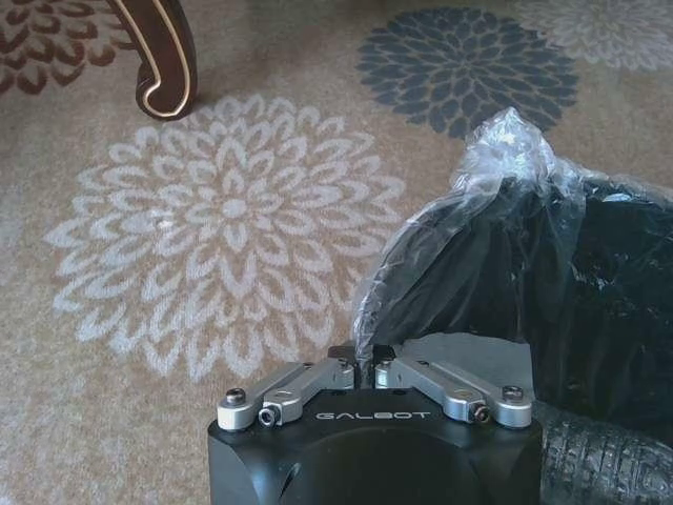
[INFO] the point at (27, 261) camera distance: 49.4 cm.
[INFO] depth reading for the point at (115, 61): 69.8 cm.
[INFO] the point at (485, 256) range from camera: 21.4 cm.
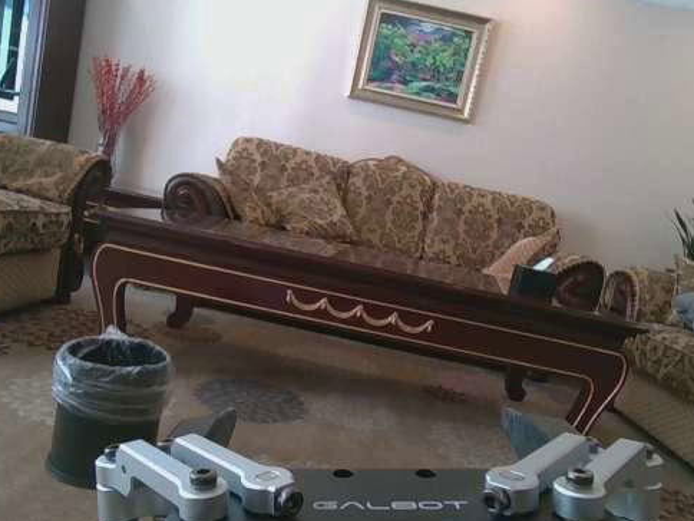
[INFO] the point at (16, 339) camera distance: 188.1 cm.
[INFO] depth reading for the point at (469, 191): 346.6 cm.
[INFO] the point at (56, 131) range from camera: 361.1 cm.
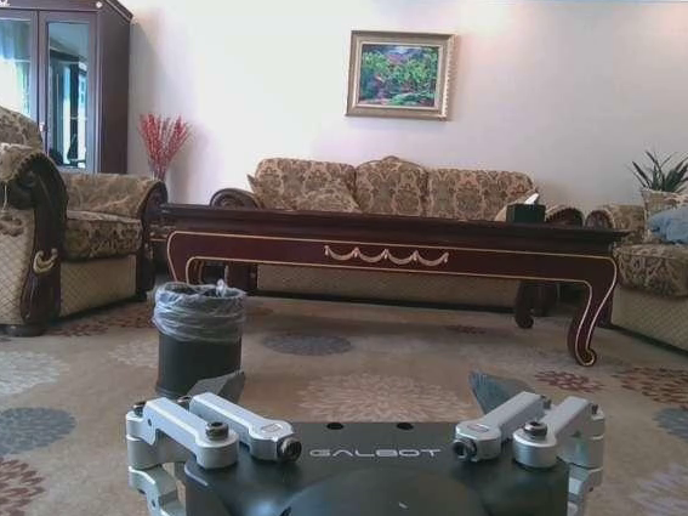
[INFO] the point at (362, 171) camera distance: 358.3 cm.
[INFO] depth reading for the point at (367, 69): 377.8 cm.
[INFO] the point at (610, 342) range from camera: 219.7 cm.
